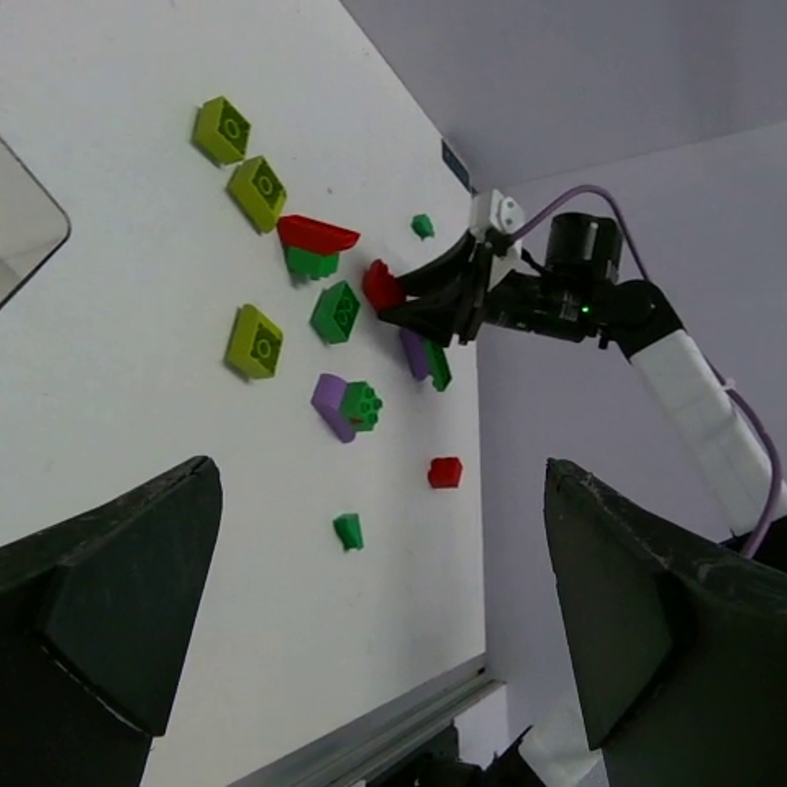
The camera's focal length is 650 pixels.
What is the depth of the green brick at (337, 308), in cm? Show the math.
Actual size ≈ 5.7 cm
Edges: (325, 340), (347, 282)
Apparent size = √((347 − 325)² + (340 − 282)²) = 62 px
Distance = focal length × actual size / apparent size = 650 × 5.7 / 62 = 59.8 cm
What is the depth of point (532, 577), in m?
0.905
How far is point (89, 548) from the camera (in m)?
0.090
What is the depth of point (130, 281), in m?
0.391
